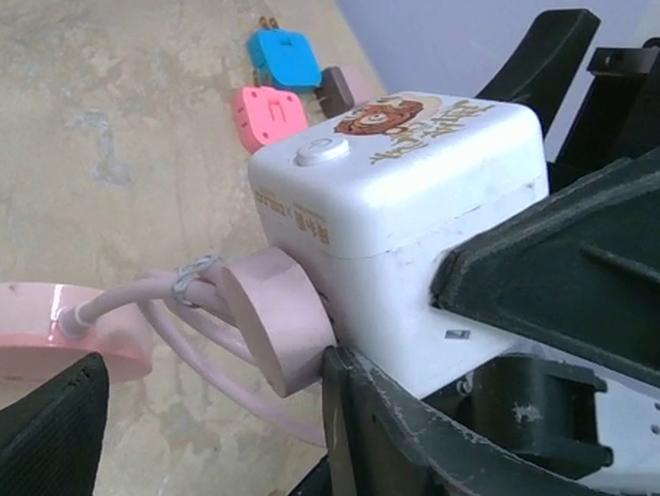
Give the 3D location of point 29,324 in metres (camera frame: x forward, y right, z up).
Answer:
(0.242, -0.122, -0.031)

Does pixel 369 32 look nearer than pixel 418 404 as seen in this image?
No

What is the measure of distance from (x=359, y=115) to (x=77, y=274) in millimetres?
255

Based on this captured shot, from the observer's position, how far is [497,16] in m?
0.63

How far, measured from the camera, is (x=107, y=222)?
38.7cm

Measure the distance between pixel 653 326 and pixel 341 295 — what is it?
3.31 inches

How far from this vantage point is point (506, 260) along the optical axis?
0.14 m

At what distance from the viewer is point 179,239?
42.3 centimetres

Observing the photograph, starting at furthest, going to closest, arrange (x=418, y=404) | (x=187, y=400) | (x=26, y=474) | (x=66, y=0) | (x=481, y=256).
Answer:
(x=66, y=0), (x=187, y=400), (x=481, y=256), (x=418, y=404), (x=26, y=474)

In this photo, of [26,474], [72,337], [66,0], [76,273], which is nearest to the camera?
[26,474]

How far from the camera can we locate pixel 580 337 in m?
0.16

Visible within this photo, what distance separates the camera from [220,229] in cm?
45.2

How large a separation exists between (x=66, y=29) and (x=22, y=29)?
0.03 metres

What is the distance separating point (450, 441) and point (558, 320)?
68 millimetres

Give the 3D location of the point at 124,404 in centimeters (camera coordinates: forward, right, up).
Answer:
(35.7, -12.2, -9.3)

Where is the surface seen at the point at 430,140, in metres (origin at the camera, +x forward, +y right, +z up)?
(0.143, 0.022, 0.024)

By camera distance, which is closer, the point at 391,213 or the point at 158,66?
the point at 391,213

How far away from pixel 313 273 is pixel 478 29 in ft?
1.86

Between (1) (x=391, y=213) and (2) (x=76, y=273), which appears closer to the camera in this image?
(1) (x=391, y=213)

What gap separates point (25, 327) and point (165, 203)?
194 millimetres

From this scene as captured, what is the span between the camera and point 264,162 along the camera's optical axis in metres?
0.16

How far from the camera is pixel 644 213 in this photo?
0.511 ft

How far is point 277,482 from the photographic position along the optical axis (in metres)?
0.42
